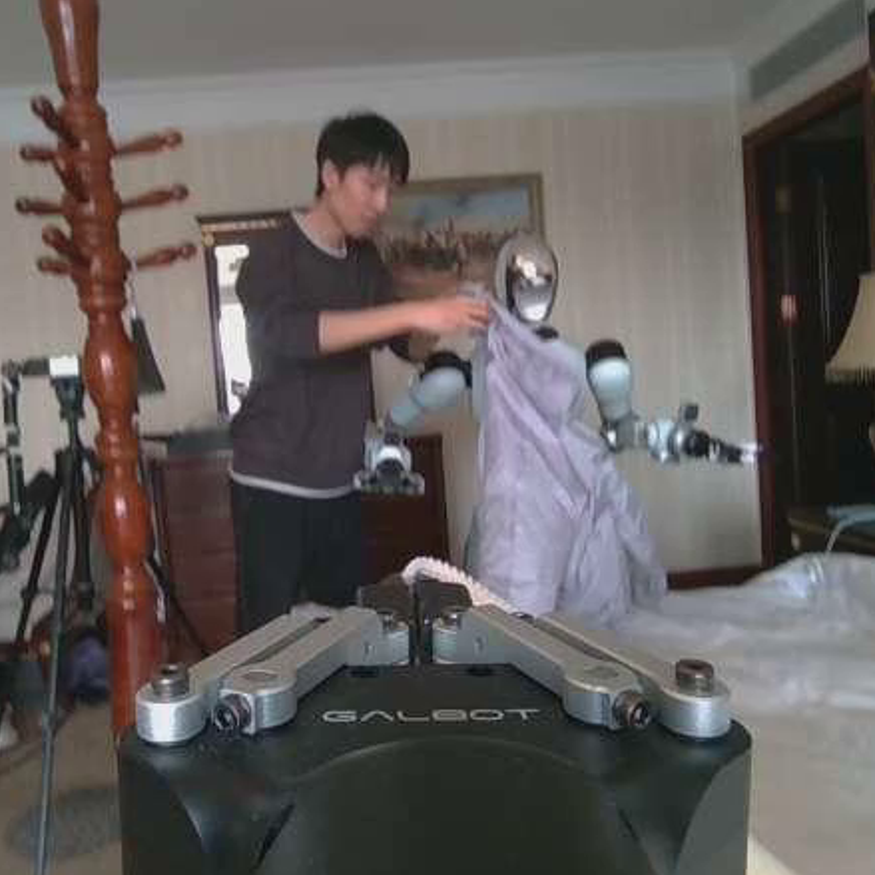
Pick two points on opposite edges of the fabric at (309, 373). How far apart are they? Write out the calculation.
Physical size ≈ 53.4 cm
Edges: (303, 489), (317, 248)
Apparent size = √((317 − 303)² + (489 − 248)²) = 241 px
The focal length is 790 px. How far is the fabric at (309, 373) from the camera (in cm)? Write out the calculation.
Depth = focal length × physical size ÷ apparent size = 790 × 53.4 ÷ 241 = 175.0 cm
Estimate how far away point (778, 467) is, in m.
3.634
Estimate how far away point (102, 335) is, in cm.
120.1
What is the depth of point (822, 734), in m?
1.045
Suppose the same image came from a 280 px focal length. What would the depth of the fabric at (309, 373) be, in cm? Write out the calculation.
Depth = focal length × physical size ÷ apparent size = 280 × 53.4 ÷ 241 = 62.0 cm
